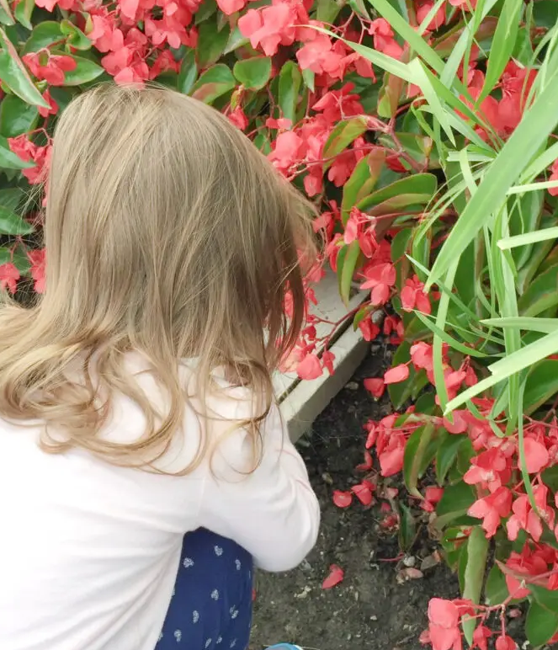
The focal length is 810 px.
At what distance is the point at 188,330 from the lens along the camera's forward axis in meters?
0.79

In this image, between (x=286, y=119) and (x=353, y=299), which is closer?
(x=286, y=119)

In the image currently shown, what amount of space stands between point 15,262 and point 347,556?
2.43 feet

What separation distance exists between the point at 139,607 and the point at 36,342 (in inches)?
10.8

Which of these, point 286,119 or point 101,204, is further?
point 286,119

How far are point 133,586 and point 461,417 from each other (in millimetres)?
378

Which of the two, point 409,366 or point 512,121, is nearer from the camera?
point 512,121

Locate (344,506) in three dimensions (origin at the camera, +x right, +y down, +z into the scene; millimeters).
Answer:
(110, 303, 1372)

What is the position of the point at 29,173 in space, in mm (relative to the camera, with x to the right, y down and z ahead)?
(-371, -226, 1199)

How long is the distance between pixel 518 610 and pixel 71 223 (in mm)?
875

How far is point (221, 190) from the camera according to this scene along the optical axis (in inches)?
29.7

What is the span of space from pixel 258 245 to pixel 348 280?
0.21 metres

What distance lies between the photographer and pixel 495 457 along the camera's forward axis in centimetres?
80

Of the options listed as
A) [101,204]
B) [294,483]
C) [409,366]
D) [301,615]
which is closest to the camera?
[101,204]

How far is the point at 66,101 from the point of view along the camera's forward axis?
4.07 ft

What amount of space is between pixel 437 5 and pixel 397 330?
0.55 metres

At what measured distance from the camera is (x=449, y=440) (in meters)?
0.99

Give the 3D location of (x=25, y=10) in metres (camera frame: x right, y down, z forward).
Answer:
(-0.36, -0.44, 1.13)

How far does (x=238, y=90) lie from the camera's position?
1.07 metres

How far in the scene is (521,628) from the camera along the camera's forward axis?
119 cm

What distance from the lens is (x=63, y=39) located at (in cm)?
117

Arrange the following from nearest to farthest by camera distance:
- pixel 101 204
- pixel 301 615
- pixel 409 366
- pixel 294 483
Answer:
pixel 101 204
pixel 294 483
pixel 409 366
pixel 301 615

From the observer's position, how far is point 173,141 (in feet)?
2.39
